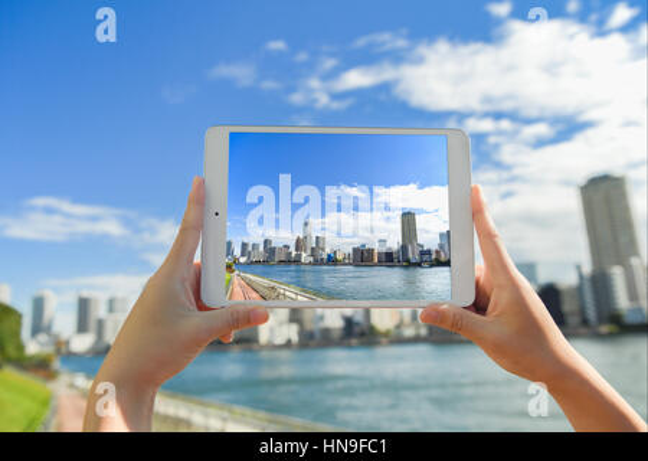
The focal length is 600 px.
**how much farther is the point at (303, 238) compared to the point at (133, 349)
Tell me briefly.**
The point at (303, 238) is farther by 9.0 centimetres.

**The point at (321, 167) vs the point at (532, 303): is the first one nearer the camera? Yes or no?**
No.

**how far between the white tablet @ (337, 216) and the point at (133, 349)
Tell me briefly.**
Roughly 17.6 centimetres.

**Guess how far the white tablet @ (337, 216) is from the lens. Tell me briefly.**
It's about 45.5 centimetres away.

